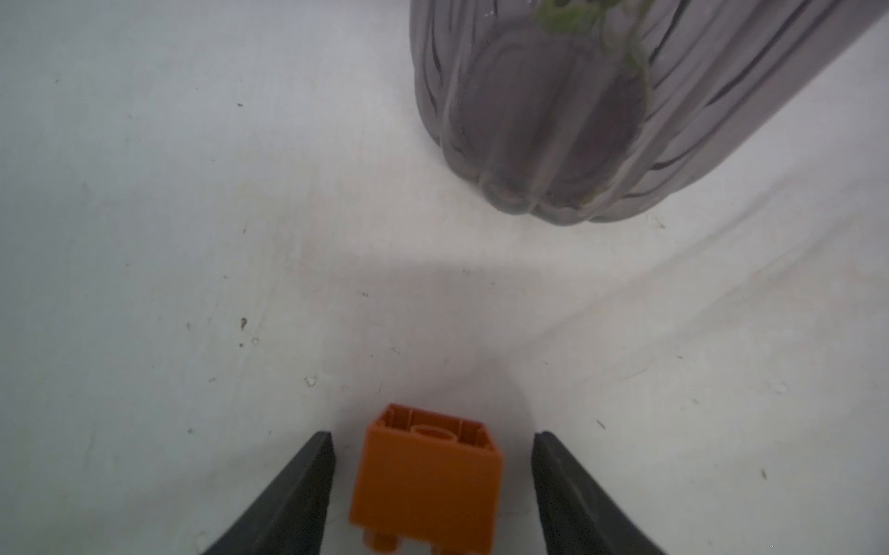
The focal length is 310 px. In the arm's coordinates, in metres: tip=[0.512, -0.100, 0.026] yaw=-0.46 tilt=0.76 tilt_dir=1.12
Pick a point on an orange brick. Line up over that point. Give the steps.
Orange brick: pixel (425, 476)
Where the gripper would land: (438, 449)
Offset right in the image ≈ -0.003 m
Offset up in the image ≈ 0.000 m
Image right, in the arm's axes = (cos(yaw), sin(yaw)) = (cos(-0.46), sin(-0.46)) = (0.896, -0.444)
Image up, in the arm's axes = (-sin(yaw), cos(yaw)) = (0.444, 0.896)
Move = offset right × image right + offset up × image up = -0.003 × (0.896, -0.444) + 0.000 × (0.444, 0.896) = (-0.003, 0.001) m
Target = tip + move = (0.512, -0.100) + (-0.003, 0.001) = (0.509, -0.099) m
Distance to move = √((-0.003)² + 0.001²) = 0.003 m
Already lined up (within 0.02 m)? 0.003 < 0.02, so yes
